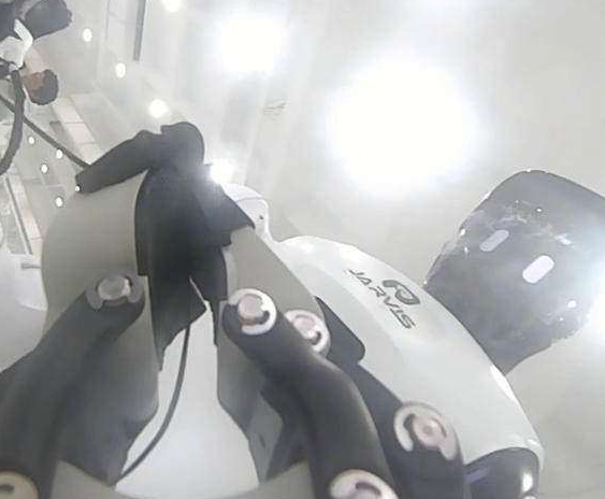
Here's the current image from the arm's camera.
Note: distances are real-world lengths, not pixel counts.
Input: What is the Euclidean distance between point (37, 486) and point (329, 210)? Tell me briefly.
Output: Just about 15.9 feet.
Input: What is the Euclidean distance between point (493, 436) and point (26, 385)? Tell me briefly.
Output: Just about 1.3 feet.
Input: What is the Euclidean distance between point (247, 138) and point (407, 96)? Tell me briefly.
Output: Just about 5.7 feet.
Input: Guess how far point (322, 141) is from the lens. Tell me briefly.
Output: Approximately 15.6 feet.
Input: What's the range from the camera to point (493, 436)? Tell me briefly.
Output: 1.4 feet from the camera.
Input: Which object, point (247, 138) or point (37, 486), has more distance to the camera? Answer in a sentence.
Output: Point (247, 138) is farther.
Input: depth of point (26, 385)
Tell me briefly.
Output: 0.2 feet from the camera.
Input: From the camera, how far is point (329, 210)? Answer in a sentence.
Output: I'd say 16.0 feet.
